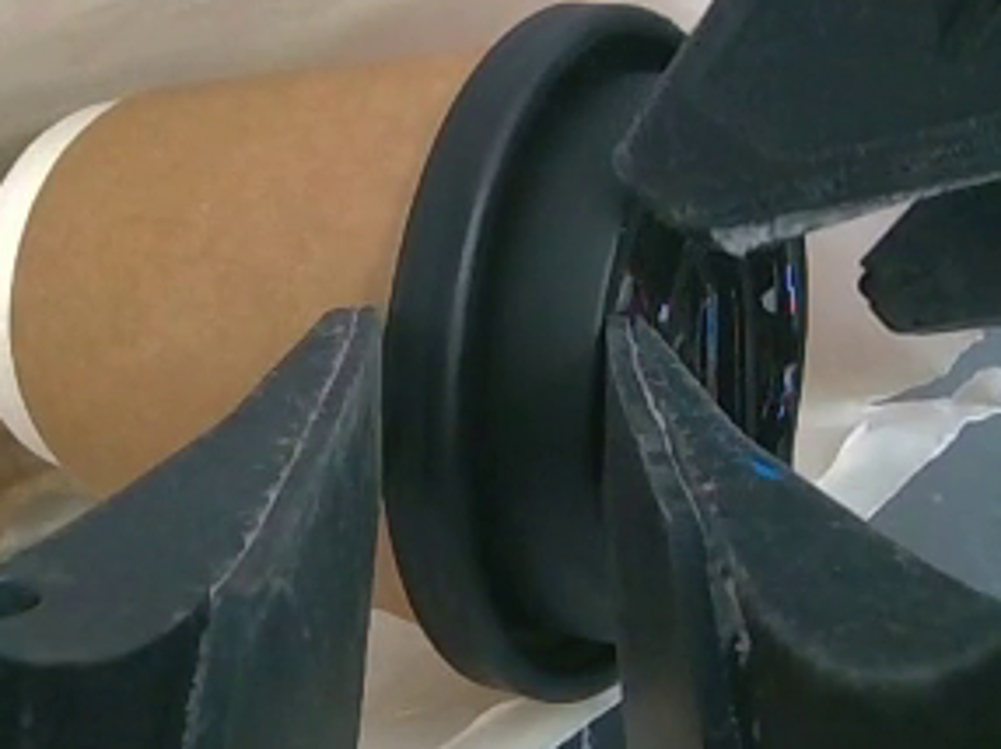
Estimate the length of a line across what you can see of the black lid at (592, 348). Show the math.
Actual span ≈ 8.3 cm
Edge pixels: (558, 696), (627, 10)
Apparent span = √((627 - 558)² + (696 - 10)²) = 689 px
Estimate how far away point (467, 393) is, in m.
0.144
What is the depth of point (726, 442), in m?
0.105
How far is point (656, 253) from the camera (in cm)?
15.6
